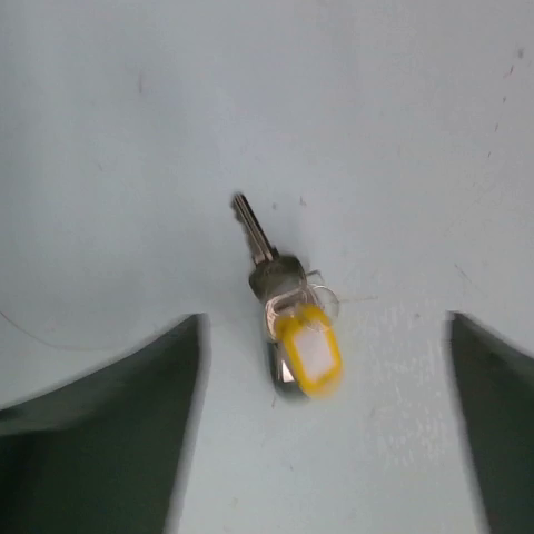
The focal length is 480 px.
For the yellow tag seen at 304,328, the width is 0.02 metres.
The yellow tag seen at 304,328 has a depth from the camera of 0.20 metres.
